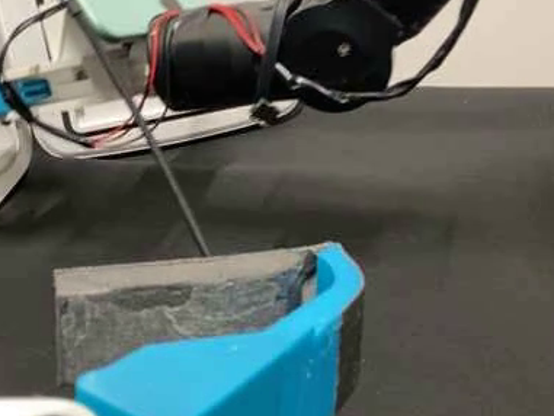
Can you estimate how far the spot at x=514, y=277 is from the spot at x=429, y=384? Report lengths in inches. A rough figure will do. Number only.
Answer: 4
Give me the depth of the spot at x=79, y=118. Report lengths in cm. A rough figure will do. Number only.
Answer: 59
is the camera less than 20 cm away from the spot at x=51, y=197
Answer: Nope.
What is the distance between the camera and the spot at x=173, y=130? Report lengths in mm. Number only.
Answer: 625
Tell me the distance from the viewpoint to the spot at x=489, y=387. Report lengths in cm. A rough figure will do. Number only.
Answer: 31
